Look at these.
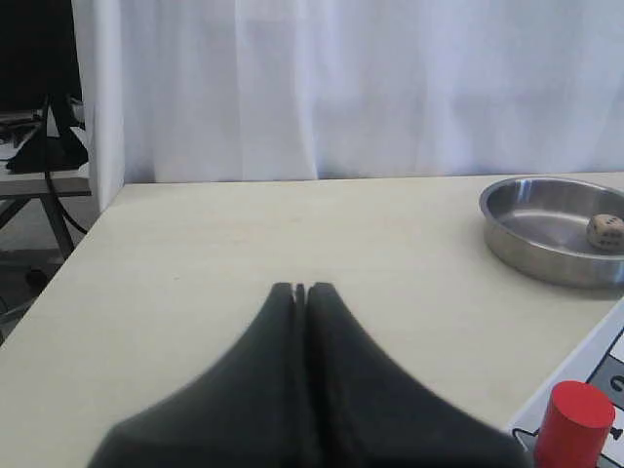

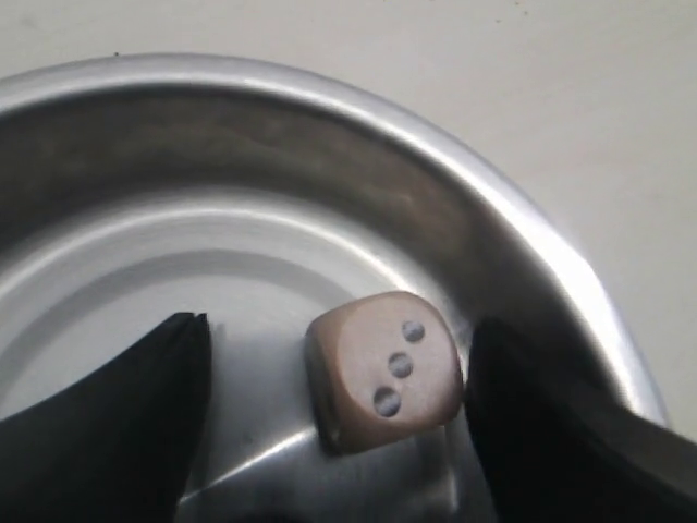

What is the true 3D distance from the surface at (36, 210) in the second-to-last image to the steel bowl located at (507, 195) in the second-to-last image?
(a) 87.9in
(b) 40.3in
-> (a)
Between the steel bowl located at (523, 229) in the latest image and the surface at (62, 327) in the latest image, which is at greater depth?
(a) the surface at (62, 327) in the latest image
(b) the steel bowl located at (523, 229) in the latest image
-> (a)
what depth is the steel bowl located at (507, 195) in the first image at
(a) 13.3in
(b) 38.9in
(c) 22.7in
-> (c)
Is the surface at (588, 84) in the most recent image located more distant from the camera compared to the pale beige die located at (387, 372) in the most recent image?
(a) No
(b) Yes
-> (b)
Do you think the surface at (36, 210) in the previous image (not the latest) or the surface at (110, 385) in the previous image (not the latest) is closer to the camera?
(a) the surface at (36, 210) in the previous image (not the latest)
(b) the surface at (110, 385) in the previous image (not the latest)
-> (b)
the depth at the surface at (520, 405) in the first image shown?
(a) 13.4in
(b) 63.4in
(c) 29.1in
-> (a)
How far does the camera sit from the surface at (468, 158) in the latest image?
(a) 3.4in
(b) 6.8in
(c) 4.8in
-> (c)
